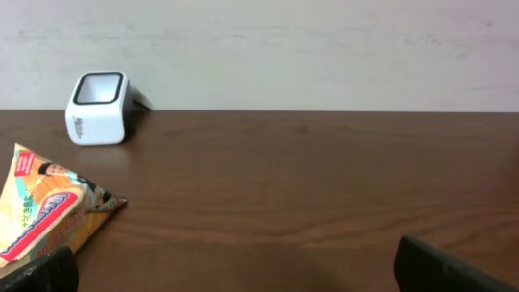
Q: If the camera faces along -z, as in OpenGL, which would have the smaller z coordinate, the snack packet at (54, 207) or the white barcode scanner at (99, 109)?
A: the white barcode scanner
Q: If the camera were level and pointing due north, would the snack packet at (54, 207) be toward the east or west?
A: west
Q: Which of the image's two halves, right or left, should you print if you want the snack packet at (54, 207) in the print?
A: left
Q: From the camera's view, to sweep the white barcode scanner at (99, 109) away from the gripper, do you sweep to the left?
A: yes
